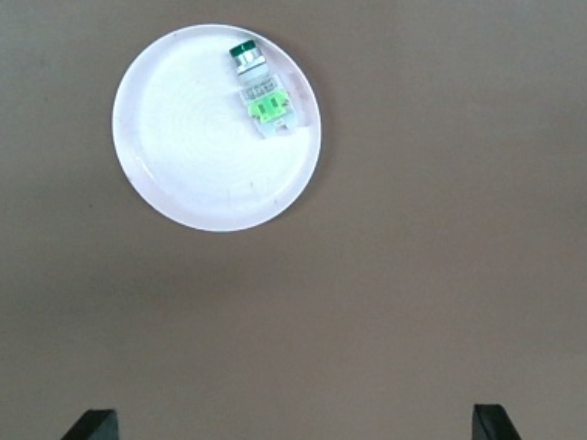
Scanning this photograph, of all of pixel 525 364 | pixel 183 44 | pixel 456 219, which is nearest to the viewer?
pixel 183 44

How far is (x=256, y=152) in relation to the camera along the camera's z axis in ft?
1.82

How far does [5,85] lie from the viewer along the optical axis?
1.819 feet

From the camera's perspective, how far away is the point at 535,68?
52.0 cm

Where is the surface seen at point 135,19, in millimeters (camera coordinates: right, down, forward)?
(-139, -177, 531)

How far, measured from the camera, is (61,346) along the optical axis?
0.62 metres

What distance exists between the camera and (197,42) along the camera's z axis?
1.731ft

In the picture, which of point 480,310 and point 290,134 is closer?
point 290,134

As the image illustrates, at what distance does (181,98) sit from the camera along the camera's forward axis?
0.55 metres

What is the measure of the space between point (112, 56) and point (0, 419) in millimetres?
396

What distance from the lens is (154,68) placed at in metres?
0.54

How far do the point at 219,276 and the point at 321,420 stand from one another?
0.616 ft

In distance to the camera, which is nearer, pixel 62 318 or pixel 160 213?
pixel 160 213

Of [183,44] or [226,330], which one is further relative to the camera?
[226,330]

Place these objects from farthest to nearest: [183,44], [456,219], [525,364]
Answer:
[525,364]
[456,219]
[183,44]

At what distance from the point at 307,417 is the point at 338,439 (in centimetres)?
4.1

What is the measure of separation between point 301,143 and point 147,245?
179mm

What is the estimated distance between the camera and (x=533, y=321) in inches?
23.15

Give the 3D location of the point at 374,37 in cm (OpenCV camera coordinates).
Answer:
(7.2, -16.2, 52.2)

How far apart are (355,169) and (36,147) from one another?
0.970 ft

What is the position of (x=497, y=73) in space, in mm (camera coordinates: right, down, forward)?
(184, -132, 523)

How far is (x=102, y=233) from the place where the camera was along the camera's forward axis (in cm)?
58.8

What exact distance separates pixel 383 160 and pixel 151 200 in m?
0.22
